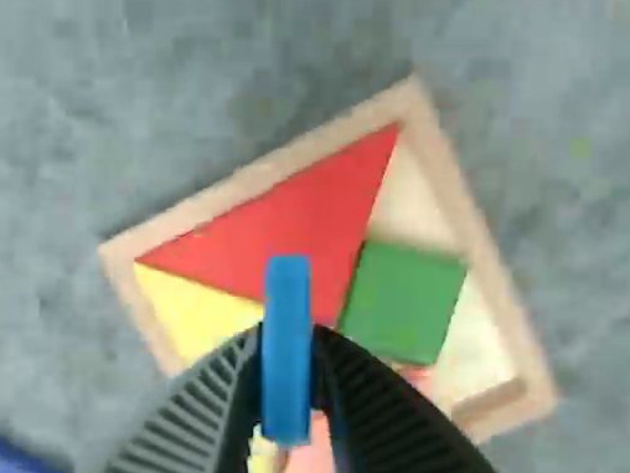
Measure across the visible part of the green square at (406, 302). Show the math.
Physical size: about 3.5 cm
Opposite edges: (351, 285), (451, 317)
Size in the image = sqrt((451 - 351)^2 + (317 - 285)^2) = 105 px
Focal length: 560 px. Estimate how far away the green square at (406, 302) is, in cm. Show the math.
Depth = focal length * physical size / size in the image = 560 * 3.5 / 105 = 18.7 cm
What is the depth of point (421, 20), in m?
0.163
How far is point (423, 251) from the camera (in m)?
0.181
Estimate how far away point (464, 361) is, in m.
0.189
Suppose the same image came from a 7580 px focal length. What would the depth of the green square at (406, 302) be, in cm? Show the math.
Depth = focal length * physical size / size in the image = 7580 * 3.5 / 105 = 252.7 cm
